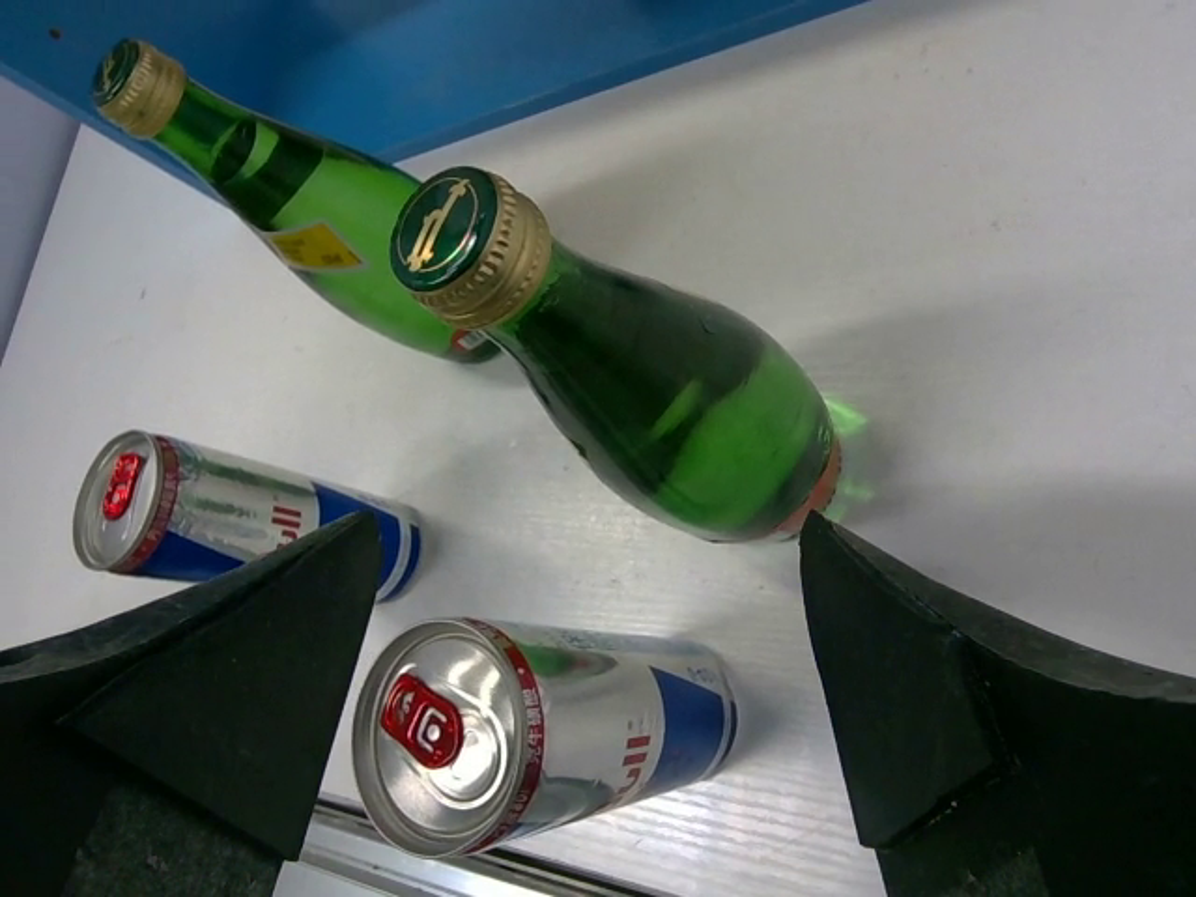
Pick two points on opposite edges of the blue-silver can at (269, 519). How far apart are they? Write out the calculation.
Actual size ≈ 13.9 cm
Edges: (78, 495), (419, 538)
Size in the image = sqrt((419 - 78)^2 + (538 - 495)^2) = 344 px
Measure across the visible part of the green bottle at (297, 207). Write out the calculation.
Actual size ≈ 4.8 cm
Edges: (268, 244), (346, 149)
Size in the image = sqrt((346 - 268)^2 + (244 - 149)^2) = 123 px
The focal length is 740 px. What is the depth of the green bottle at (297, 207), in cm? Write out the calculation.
Distance from the camera = focal length * actual size / size in the image = 740 * 4.8 / 123 = 28.9 cm
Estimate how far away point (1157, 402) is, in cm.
22.8
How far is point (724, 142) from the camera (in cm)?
33.7
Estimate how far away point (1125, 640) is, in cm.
21.6
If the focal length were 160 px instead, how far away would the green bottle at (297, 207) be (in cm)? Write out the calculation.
Distance from the camera = focal length * actual size / size in the image = 160 * 4.8 / 123 = 6.2 cm
